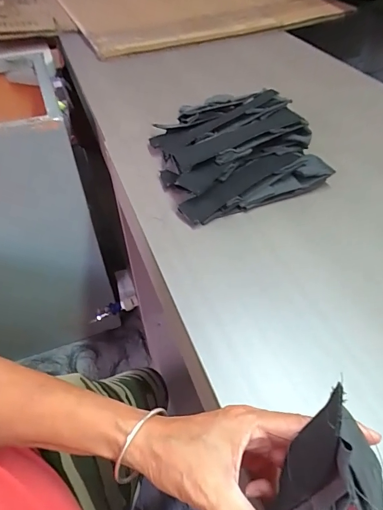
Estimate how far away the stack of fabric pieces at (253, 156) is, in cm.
55.7
